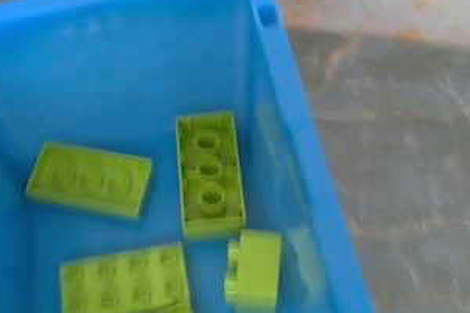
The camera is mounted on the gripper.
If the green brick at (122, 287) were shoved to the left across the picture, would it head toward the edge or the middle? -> the edge
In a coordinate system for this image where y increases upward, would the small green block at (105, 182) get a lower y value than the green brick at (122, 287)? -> no
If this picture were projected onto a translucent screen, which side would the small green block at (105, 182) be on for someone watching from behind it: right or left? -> right
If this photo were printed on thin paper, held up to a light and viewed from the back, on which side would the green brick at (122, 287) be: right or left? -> right
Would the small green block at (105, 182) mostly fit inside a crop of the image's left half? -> yes
